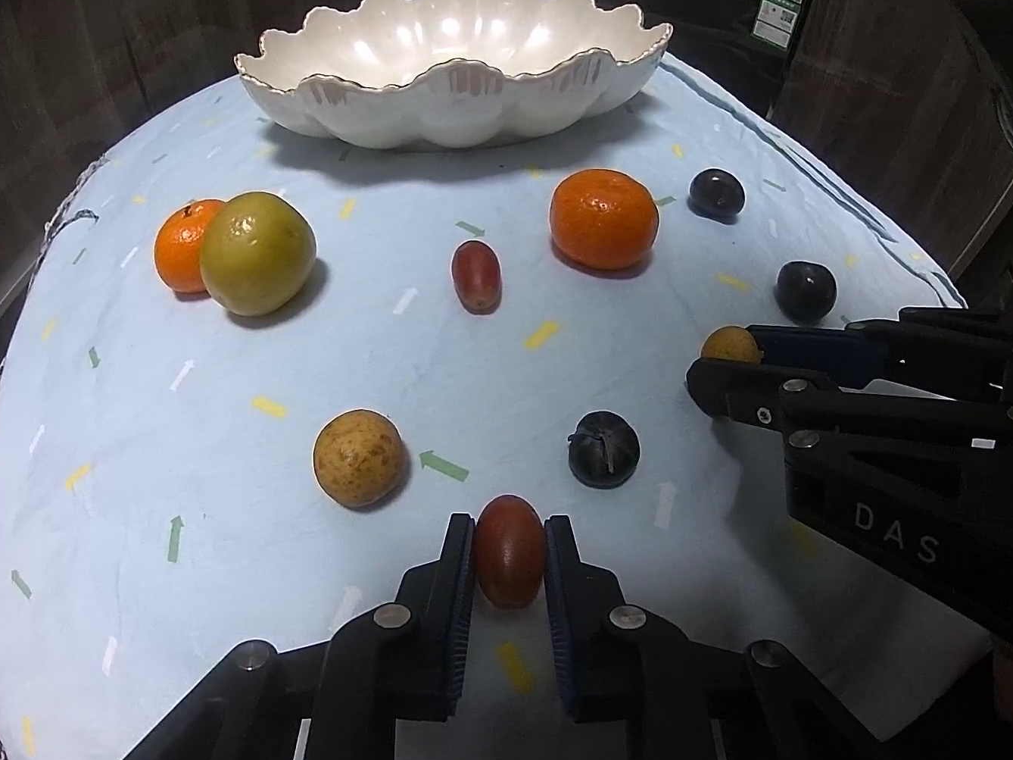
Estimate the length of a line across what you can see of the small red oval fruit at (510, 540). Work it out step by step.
True size ~ 3.0 cm
Endpoints: (510, 495), (510, 609)
Apparent size = 609 - 495 = 114 px
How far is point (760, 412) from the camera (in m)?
0.118
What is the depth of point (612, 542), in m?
0.128
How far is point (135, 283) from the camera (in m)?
0.181
